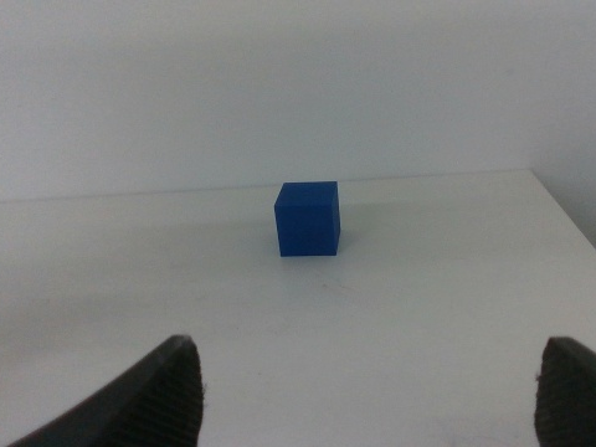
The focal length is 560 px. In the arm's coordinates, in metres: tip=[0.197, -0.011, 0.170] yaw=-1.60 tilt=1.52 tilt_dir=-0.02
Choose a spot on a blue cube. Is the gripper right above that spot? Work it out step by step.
Blue cube: pixel (307, 219)
Where the gripper would land: below the picture
Error right in the picture ~ -0.044 m
Error up in the picture ~ 0.342 m
Picture right, in the arm's axes = (cos(yaw), sin(yaw)) = (cos(-1.60), sin(-1.60)) = (-0.029, -1.000)
Picture up, in the arm's axes = (-sin(yaw), cos(yaw)) = (1.000, -0.029)
Move = error right * picture right + error up * picture up = -0.044 * (-0.029, -1.000) + 0.342 * (1.000, -0.029) = (0.343, 0.034) m
Goal = tip + move = (0.197, -0.011) + (0.343, 0.034) = (0.540, 0.023) m
Length of the move = sqrt(0.343**2 + 0.034**2) = 0.345 m
Lined up (within 0.02 m)? 0.345 >= 0.02, so no
